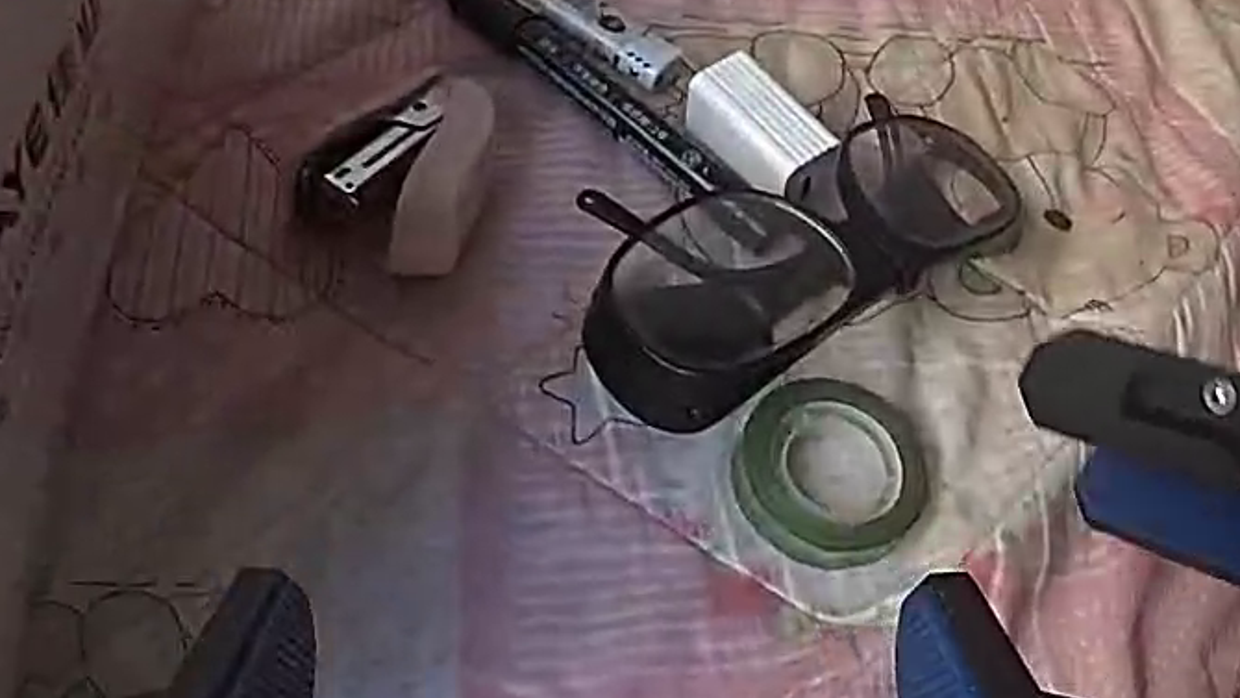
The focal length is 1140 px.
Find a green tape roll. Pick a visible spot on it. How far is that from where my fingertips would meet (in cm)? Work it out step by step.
Where the fingertips would meet: at (600, 591), depth ≈ 13.1 cm
Green tape roll: at (804, 423), depth ≈ 28.4 cm
Forward = object depth - fingertip depth = 28.4 - 13.1 = 15.3 cm
Right of the fingertips ≈ 5.1 cm
Down from the fingertips ≈ -0.2 cm
Straight-line distance = √(forward² + right² + down²) = √(15.3² + 5.1² + (-0.2)²) = 16.1 cm
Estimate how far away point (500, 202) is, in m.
0.31
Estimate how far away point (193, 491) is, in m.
0.25
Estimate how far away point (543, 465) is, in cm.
26.6
